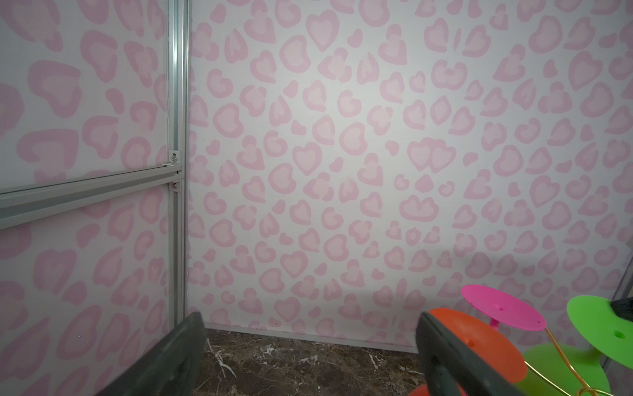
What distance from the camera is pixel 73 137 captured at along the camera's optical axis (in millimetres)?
303

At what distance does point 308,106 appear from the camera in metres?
0.521

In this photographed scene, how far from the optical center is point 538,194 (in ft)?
1.847

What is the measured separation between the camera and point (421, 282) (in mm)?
610

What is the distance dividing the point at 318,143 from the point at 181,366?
49.7 cm

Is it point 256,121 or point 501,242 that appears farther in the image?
point 501,242

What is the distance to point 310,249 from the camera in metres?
0.590

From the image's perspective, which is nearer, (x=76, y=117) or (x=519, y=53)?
(x=76, y=117)

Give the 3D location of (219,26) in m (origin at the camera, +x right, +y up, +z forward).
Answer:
(-0.192, 0.348, 0.480)

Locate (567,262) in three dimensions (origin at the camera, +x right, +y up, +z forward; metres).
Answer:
(0.700, -0.163, 0.597)

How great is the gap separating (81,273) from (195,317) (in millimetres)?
397

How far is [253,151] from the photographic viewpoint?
1.762 feet

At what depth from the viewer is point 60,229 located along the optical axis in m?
0.303

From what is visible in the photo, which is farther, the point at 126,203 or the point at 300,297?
the point at 300,297

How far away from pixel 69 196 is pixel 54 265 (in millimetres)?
96

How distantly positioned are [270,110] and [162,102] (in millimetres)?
224

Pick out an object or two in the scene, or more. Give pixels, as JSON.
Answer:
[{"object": "red glass", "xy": [480, 342]}]

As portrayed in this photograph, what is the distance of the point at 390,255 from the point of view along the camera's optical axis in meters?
0.595
